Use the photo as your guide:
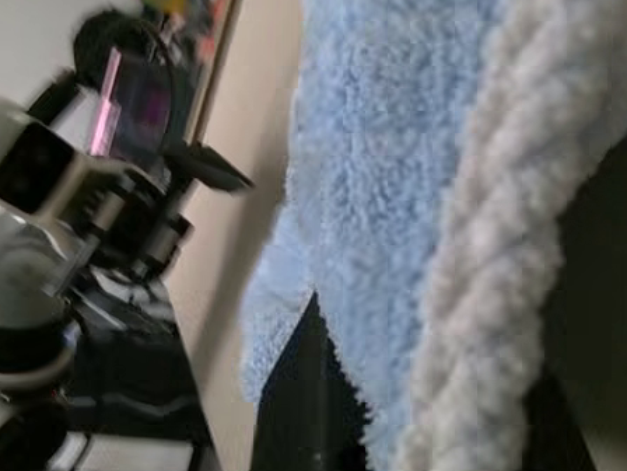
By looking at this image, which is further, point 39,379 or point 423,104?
point 39,379

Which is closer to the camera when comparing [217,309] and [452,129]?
[452,129]

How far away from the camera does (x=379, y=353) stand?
6.0 cm

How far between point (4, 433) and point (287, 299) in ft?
1.266

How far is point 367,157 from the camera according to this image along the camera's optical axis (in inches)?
2.51

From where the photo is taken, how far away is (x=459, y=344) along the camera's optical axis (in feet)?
0.184

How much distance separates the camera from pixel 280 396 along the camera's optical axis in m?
0.065

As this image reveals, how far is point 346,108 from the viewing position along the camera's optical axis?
2.62 inches

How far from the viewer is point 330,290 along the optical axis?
6.5 centimetres

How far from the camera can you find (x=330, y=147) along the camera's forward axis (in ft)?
0.223

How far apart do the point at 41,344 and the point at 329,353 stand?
1.293 feet

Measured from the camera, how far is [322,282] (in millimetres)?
66

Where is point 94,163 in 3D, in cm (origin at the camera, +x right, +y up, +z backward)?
(-11.5, 3.8, -29.5)

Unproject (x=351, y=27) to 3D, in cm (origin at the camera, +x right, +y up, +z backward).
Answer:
(0.5, 2.6, -6.7)

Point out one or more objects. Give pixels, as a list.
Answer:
- thick white hem (512, 253)

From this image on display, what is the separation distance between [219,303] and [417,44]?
13.45 inches

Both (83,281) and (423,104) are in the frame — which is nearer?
(423,104)
